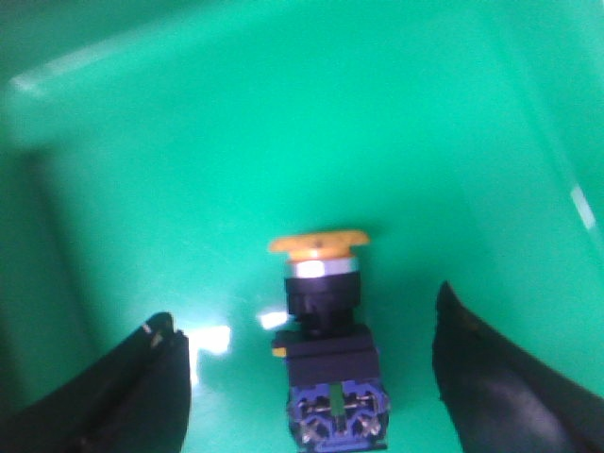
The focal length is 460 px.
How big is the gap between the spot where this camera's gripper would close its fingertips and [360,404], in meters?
0.059

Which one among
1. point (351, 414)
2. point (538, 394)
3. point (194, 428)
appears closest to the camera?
point (538, 394)

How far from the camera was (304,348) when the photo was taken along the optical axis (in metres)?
0.166

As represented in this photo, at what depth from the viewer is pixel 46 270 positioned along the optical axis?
187 millimetres

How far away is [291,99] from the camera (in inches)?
8.35

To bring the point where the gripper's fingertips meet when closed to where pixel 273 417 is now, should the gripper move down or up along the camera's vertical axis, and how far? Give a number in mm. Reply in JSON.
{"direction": "down", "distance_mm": 52}

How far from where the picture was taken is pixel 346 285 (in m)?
0.175

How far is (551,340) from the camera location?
0.200 m

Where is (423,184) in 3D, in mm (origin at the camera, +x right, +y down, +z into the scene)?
(55, -14, 208)

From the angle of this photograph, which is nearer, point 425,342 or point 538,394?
point 538,394

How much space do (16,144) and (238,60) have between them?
103 millimetres

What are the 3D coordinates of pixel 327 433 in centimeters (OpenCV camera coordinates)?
(1.0, 7.4, 16.0)

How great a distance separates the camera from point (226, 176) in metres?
0.208

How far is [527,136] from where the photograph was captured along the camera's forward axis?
0.208m

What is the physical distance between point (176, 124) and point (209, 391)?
0.384 feet

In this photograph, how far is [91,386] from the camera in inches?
3.15

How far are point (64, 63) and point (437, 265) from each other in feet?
0.612

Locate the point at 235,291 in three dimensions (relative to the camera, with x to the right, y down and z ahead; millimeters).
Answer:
(-27, 33, 201)

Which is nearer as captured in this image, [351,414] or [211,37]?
[351,414]

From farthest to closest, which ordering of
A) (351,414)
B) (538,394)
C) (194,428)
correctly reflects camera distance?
(194,428) > (351,414) > (538,394)

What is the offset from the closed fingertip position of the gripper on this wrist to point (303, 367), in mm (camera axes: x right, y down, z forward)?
(-1, 21, 46)

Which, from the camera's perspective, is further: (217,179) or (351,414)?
(217,179)

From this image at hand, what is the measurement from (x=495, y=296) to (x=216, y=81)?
156 millimetres

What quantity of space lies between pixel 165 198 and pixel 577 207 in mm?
180

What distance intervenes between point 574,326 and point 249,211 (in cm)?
14.8

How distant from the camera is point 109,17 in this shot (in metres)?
0.198

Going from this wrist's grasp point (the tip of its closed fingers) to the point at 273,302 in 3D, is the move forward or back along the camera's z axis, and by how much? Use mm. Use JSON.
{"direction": "forward", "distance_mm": 83}
